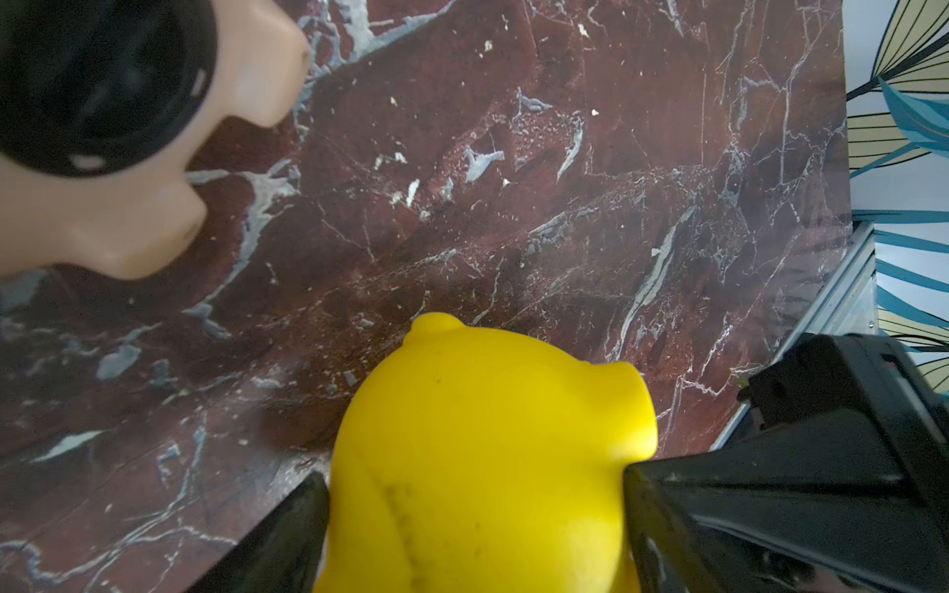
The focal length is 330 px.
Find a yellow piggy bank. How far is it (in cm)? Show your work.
Position in the image: (492, 435)
Edges: (335, 447), (621, 481)
Span in pixels = √((621 - 335)² + (481 - 447)²) = 288 px
Actual span ≈ 7.8 cm
Depth = focal length · actual span / span in pixels = 330 · 7.8 / 288 = 8.9 cm
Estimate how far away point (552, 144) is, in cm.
18.5
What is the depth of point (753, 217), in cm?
29.9
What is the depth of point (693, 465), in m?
0.11
